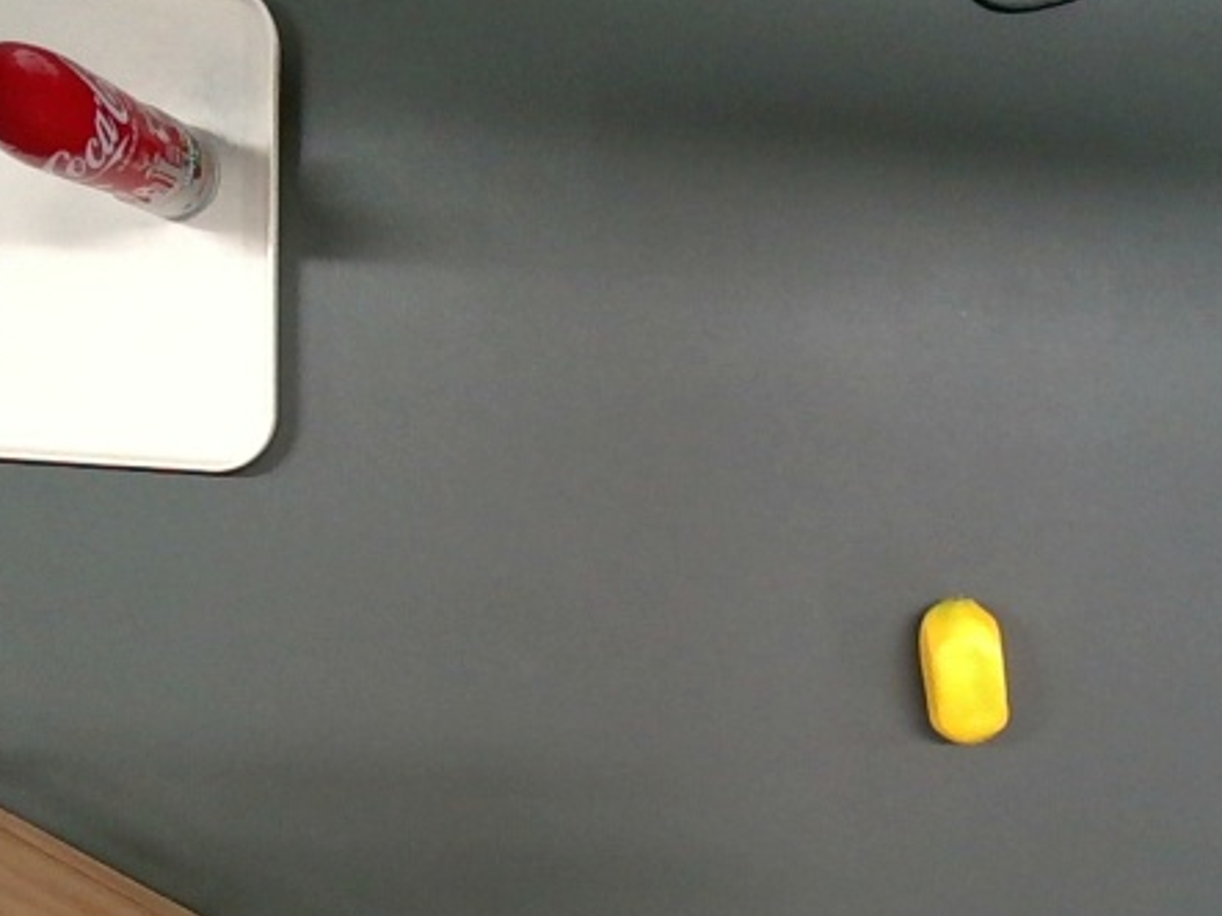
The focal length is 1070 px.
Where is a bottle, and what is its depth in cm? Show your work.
Pixel: (39, 103)
Endpoints: (15, 157), (64, 58)
Size in the image = sqrt((64 - 15)^2 + (157 - 58)^2) = 110 px
True size ≈ 4.9 cm
Depth = focal length * true size / size in the image = 1070 * 4.9 / 110 = 47.7 cm
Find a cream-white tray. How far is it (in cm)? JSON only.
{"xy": [51, 324], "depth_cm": 59.5}
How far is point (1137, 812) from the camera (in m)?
0.638
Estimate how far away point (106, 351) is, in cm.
59.7
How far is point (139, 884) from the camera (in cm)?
63.6
